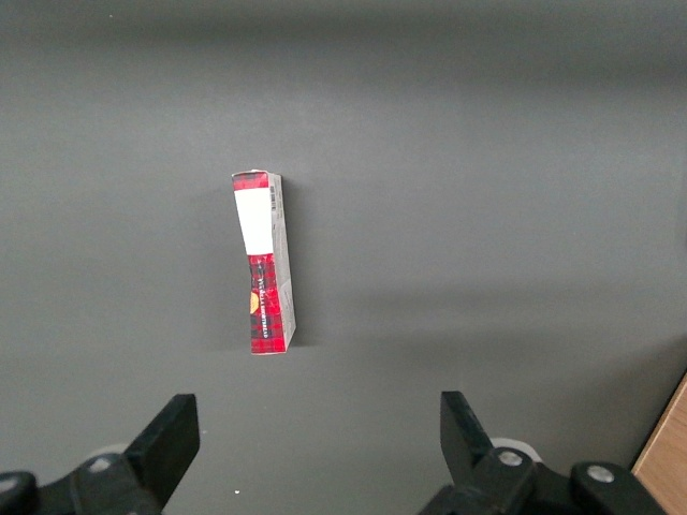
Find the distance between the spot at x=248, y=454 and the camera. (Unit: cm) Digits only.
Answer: 60.4
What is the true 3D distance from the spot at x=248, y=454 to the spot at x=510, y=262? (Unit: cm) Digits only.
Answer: 45.9
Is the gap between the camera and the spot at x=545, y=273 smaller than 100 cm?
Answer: Yes.
